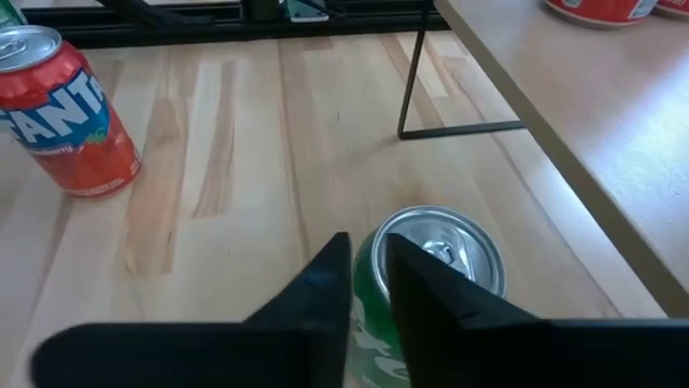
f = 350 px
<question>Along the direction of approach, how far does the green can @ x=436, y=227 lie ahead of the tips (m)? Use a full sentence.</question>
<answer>Measured along the approach axis, the fingertips are short of the green can @ x=436, y=227 by 0.033 meters.</answer>
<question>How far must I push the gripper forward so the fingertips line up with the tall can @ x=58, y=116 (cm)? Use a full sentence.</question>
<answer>The tall can @ x=58, y=116 lies ahead of the gripper tips, along the gripper axis, by 13.5 centimeters.</answer>
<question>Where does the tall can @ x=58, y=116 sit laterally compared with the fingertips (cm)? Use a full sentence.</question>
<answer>Centering the tool tip on the tall can @ x=58, y=116 calls for a sideways translation of 19.8 centimeters to the left.</answer>
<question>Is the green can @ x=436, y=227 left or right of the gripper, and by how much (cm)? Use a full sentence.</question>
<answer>The TCP must translate sideways to align with the green can @ x=436, y=227, by 2.8 centimeters to the right.</answer>
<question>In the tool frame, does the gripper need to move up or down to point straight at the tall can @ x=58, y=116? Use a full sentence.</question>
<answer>To aim directly at the tall can @ x=58, y=116, the end effector must shift, in its own frame, up.</answer>
